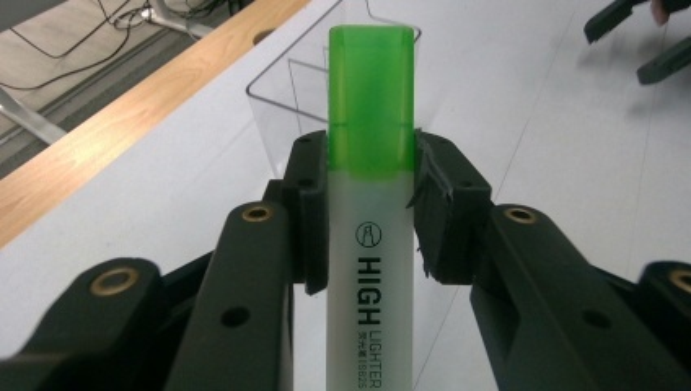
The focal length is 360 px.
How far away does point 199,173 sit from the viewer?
298mm

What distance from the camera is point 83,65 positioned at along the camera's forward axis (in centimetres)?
145.6

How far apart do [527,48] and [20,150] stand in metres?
1.517

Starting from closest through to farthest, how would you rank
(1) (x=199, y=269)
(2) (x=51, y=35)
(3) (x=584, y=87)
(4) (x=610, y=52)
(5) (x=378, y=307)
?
(1) (x=199, y=269), (5) (x=378, y=307), (3) (x=584, y=87), (4) (x=610, y=52), (2) (x=51, y=35)

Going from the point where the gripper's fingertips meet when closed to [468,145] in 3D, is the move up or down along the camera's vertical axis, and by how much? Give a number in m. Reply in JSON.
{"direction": "up", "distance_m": 0.038}

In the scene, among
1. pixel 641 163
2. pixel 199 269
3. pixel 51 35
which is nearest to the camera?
pixel 199 269

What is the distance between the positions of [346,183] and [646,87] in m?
0.390

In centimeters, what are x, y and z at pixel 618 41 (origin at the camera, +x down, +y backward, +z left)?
(-17.0, -38.6, -30.0)

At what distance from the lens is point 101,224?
271 mm

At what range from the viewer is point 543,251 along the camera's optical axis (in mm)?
69

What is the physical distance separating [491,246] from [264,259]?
0.049 meters

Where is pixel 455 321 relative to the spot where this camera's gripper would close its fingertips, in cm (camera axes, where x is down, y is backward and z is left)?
(8.3, -11.1, -6.3)

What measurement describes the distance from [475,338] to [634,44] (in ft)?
1.258

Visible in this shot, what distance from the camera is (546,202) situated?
266 millimetres

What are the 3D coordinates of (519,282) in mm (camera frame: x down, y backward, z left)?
(16, -65, -32)

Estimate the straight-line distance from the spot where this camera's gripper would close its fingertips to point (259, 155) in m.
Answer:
0.217

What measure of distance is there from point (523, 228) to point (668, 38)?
47.7 cm

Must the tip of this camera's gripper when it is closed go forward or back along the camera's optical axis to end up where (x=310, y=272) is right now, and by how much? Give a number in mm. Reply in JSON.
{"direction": "back", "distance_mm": 21}

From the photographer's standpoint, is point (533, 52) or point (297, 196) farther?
point (533, 52)

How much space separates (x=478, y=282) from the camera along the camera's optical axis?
0.280ft

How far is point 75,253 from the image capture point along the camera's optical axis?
0.842 feet

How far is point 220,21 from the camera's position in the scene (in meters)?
1.621

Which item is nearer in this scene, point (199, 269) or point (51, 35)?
point (199, 269)

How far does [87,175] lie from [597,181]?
0.438 m

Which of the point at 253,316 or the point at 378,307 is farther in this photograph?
the point at 378,307

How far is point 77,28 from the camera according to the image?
1.644 metres

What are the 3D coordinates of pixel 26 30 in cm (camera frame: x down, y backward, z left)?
(-77.4, -164.4, 148.8)
